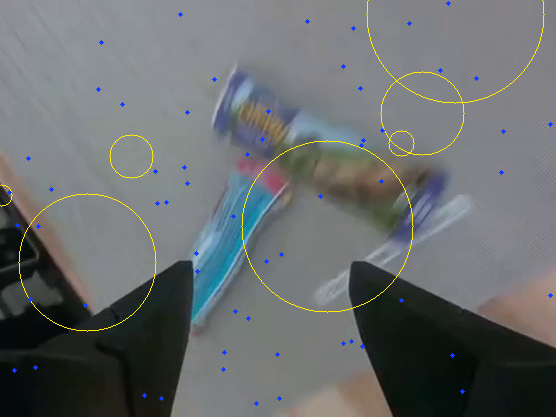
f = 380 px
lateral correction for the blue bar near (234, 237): left
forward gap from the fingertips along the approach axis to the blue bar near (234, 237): 5 inches
